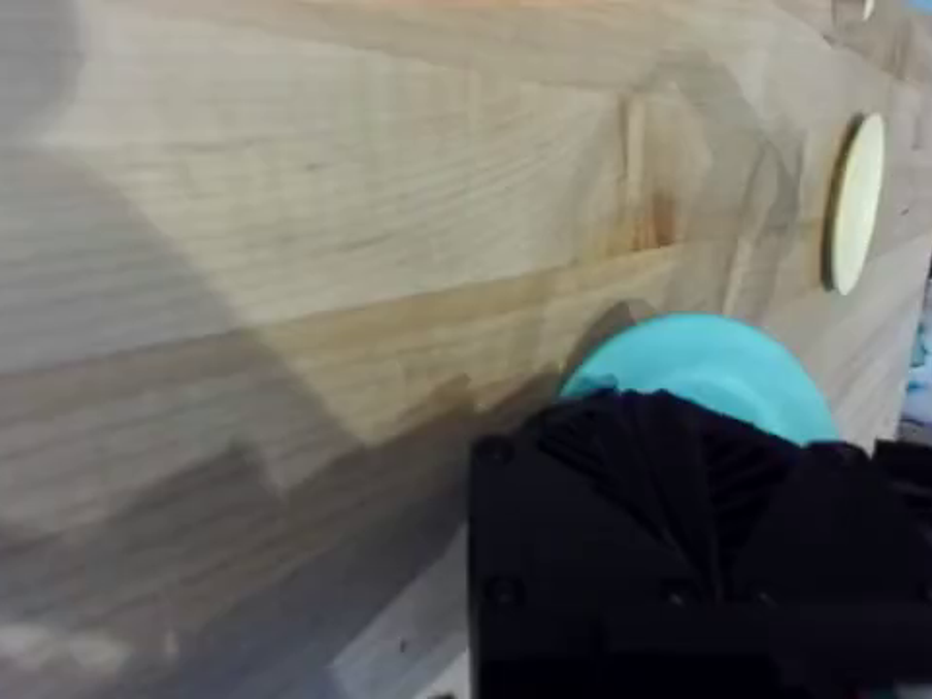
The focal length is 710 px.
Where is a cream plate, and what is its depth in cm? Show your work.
Location: (853, 200)
Edges: (839, 291), (872, 115)
Span in pixels = √((872 - 839)² + (291 - 115)²) = 179 px
Actual span ≈ 11.0 cm
Depth = focal length × actual span / span in pixels = 710 × 11.0 / 179 = 43.6 cm
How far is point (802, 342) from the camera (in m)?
0.439
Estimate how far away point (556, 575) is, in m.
0.131
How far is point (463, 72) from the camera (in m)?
0.146
